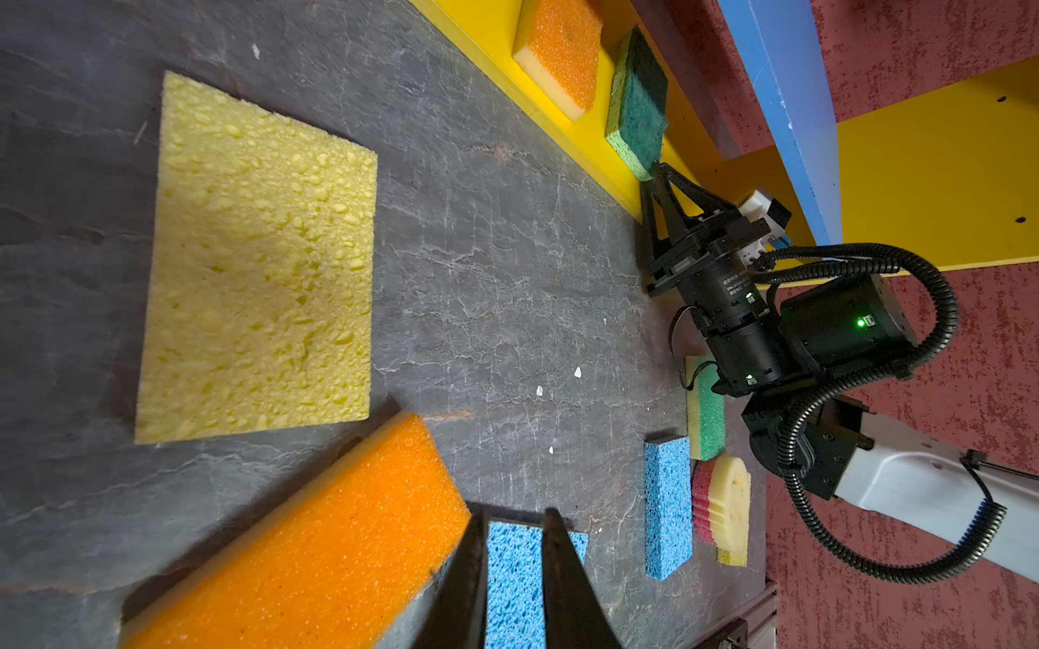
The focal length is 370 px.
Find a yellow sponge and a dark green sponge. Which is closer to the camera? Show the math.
Yellow sponge: at (257, 330), depth ≈ 14.1 cm
Dark green sponge: at (636, 123), depth ≈ 33.4 cm
Comparison: 14.1 < 33.4
Closer: yellow sponge
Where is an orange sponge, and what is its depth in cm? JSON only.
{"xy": [560, 25], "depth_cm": 26.0}
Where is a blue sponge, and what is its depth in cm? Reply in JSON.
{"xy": [669, 488], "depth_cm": 37.1}
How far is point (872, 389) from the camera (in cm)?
64.9
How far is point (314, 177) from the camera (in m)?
0.16
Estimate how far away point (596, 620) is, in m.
0.06
